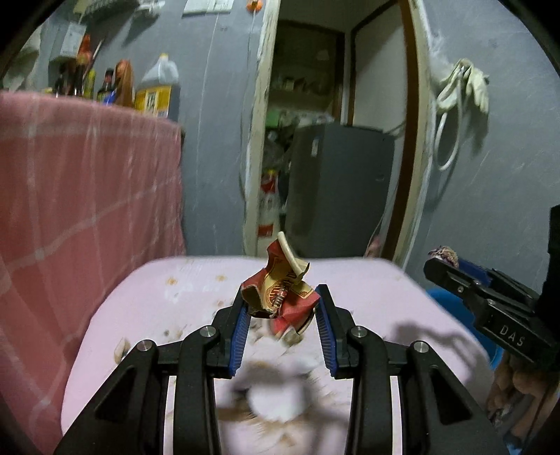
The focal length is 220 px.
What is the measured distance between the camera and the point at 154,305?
206mm

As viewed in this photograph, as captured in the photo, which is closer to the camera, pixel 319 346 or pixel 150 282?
pixel 319 346

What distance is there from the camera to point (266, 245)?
5.096ft

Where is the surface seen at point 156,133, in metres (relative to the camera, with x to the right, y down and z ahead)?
(-0.246, -0.201, 0.335)

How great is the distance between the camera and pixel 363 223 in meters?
1.231

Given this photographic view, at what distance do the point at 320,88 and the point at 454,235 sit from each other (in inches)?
67.51

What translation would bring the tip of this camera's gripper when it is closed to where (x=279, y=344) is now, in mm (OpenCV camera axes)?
(-2, 72, 61)

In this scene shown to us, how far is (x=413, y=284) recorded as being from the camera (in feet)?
0.965

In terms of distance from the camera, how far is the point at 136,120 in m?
0.247

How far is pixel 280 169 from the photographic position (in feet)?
5.380

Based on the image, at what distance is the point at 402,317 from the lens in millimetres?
222

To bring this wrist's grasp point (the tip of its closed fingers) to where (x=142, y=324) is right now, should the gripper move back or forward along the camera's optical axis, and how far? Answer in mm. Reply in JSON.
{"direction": "forward", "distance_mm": 44}

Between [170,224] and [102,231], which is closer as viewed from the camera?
[102,231]

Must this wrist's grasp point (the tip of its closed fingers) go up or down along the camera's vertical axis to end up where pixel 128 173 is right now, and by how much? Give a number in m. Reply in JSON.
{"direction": "up", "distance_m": 0.132}

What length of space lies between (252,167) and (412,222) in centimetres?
72.8

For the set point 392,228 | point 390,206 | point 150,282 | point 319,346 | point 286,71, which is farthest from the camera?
point 286,71

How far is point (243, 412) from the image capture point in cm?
11.3

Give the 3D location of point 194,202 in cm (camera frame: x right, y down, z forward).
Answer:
(-27.8, -10.7, 64.5)

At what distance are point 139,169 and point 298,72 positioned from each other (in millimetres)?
1939

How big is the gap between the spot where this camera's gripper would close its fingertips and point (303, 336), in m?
0.103

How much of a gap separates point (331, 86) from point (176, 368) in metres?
2.228

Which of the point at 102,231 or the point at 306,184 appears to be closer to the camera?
the point at 102,231

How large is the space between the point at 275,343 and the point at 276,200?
1494mm

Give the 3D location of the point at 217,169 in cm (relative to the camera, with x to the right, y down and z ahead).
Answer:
(-20.0, -20.5, 62.5)

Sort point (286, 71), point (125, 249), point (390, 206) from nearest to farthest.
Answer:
1. point (125, 249)
2. point (390, 206)
3. point (286, 71)

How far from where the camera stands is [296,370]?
156mm

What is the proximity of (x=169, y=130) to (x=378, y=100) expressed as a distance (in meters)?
1.452
